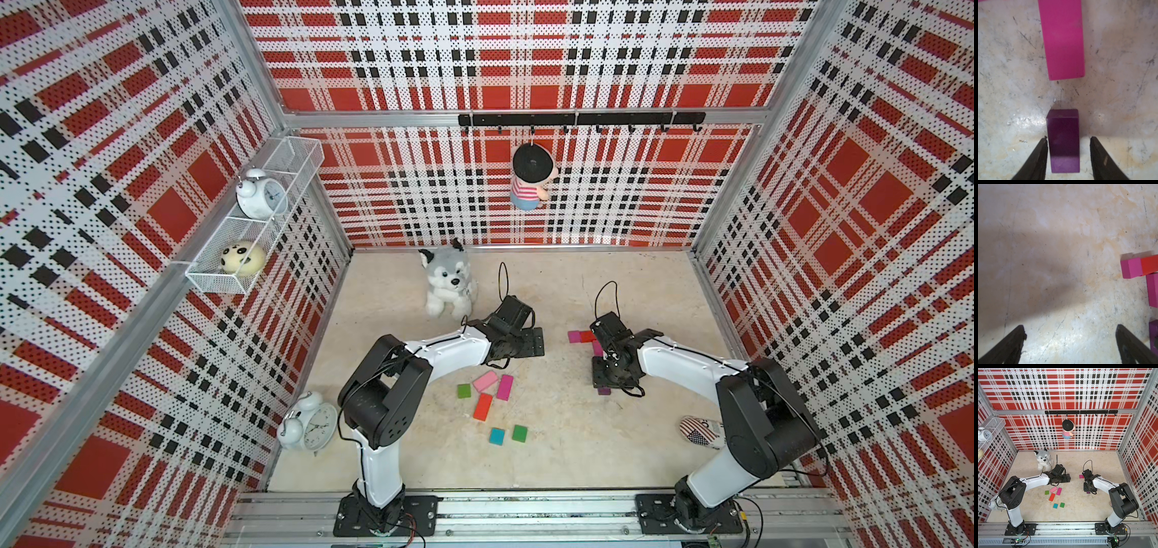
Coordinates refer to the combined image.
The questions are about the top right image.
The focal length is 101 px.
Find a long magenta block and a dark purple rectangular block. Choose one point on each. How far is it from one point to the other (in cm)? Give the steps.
Long magenta block: pixel (1062, 39), depth ~ 7.5 cm
Dark purple rectangular block: pixel (1062, 132), depth ~ 8.8 cm
Gap in the image plane ~ 7.0 cm
Depth gap = 8.8 - 7.5 = 1.3 cm
Straight-line distance = sqrt(gap in the image plane**2 + depth gap**2) = sqrt(7.0**2 + 1.3**2) = 7.1 cm
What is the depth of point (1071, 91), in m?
0.098
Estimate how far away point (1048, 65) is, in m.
0.078
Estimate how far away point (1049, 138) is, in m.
0.090
